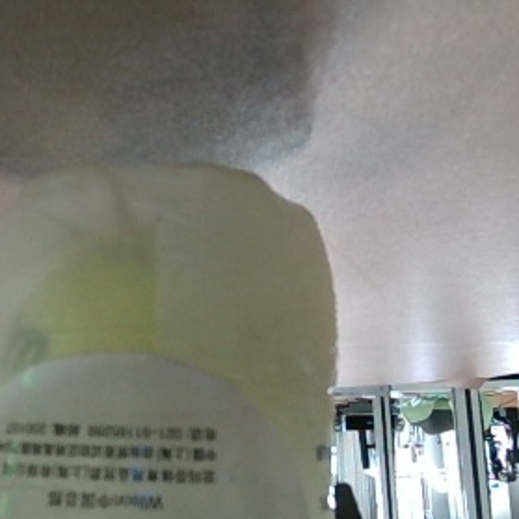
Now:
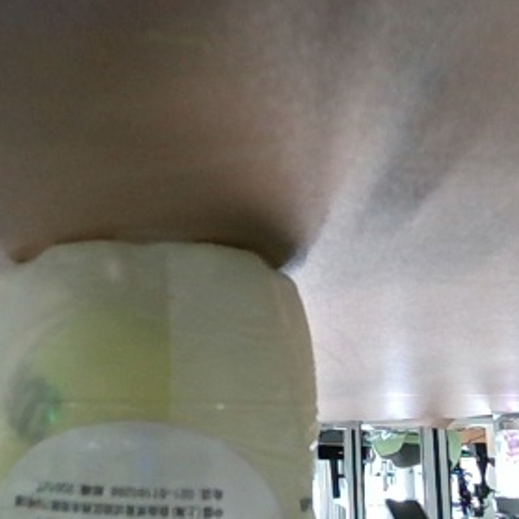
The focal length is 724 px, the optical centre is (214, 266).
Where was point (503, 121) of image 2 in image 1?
out of view
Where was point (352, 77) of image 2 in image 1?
out of view
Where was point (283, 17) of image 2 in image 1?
out of view
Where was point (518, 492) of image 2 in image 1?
out of view
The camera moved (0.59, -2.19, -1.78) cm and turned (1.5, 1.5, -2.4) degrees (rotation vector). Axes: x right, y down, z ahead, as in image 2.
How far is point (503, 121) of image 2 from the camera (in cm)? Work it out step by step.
Same point in image 1: out of view, so can't triangulate
Depth by eye: about 8.8 cm
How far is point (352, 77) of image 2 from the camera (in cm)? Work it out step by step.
Same point in image 1: out of view, so can't triangulate
Depth by eye: about 7.8 cm
